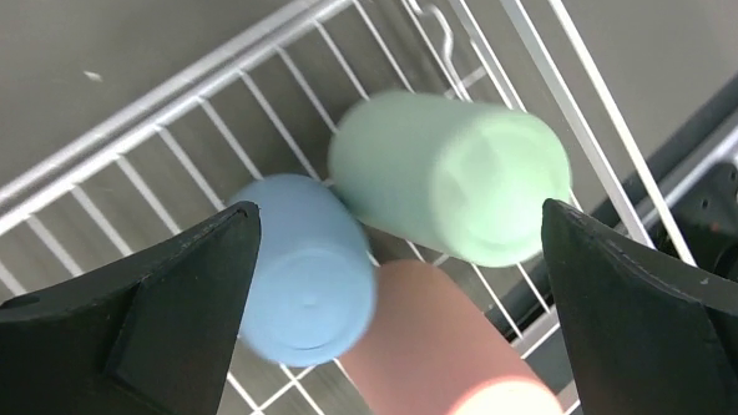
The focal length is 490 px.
**If the image is cropped to the columns between its right edge and the sage green cup near [451, 175]'s center, is the blue cup near [309, 308]'s center inside the crop?**
no

**After swapping the blue cup near [309, 308] with the sage green cup near [451, 175], is the blue cup near [309, 308] on the left or right side of the sage green cup near [451, 175], as seen by the camera?**
right

